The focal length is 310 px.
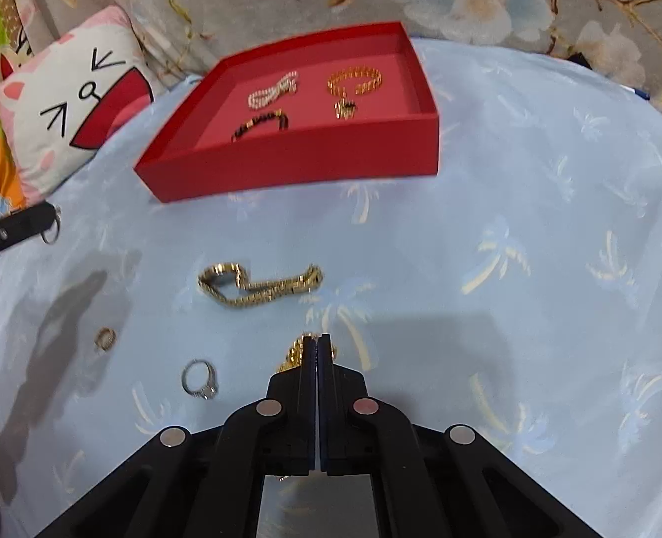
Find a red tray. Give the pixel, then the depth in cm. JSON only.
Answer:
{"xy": [296, 170], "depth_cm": 20.8}

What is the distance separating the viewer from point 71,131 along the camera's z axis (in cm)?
36.1

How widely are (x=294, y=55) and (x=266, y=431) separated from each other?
411 mm

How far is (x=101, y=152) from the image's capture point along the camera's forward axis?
1.358 ft

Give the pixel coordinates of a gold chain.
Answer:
(298, 349)

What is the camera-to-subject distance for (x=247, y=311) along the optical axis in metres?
0.164

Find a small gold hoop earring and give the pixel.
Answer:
(106,338)

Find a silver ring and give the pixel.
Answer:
[200,380]

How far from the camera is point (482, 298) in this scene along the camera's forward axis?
142 millimetres

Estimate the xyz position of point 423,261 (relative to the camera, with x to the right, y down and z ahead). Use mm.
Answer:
(50, -4, 163)

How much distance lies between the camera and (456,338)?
0.133 meters

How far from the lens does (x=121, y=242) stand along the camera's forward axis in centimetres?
23.1

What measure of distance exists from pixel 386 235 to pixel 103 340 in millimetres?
203

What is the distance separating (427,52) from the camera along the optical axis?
0.299 m

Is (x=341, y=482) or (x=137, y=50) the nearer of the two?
(x=341, y=482)

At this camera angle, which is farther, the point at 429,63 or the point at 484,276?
the point at 429,63

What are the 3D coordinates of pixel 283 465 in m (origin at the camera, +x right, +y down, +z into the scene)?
(-0.011, 0.049, 0.065)

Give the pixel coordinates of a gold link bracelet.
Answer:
(262, 294)

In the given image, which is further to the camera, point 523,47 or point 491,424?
point 523,47

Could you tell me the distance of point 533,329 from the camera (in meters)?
0.126

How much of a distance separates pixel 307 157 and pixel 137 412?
0.192 meters

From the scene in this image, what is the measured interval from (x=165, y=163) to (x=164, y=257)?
7.5cm
